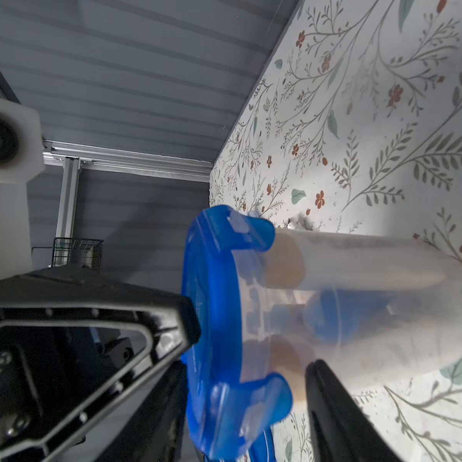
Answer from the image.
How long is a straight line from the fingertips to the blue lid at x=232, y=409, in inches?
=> Around 0.6in to the blue lid at x=232, y=409.
